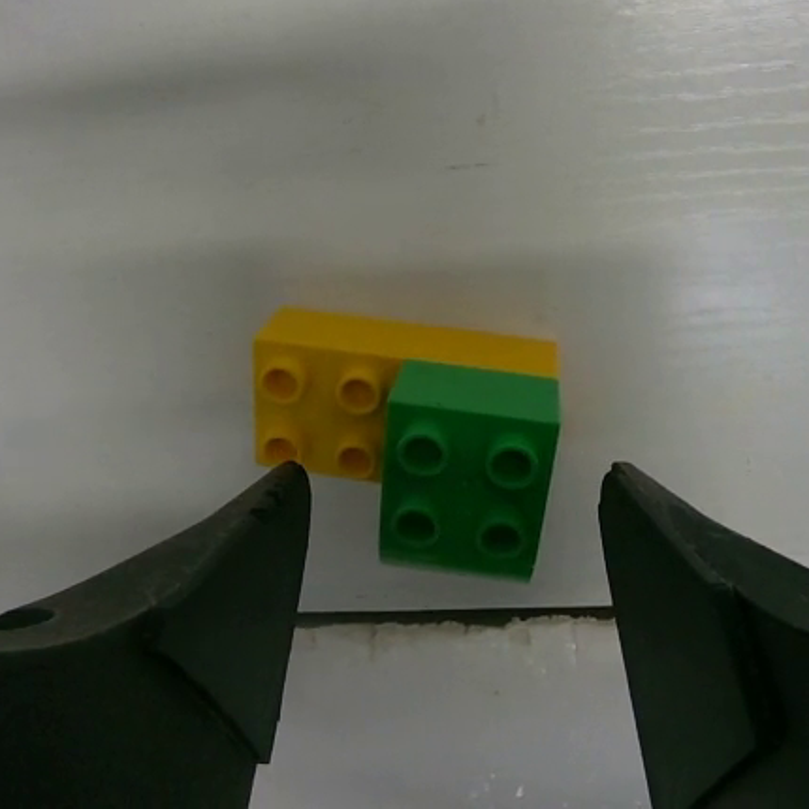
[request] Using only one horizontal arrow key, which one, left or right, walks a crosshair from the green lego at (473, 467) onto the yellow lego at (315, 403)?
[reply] left
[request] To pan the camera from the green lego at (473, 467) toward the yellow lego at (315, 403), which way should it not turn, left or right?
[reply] right
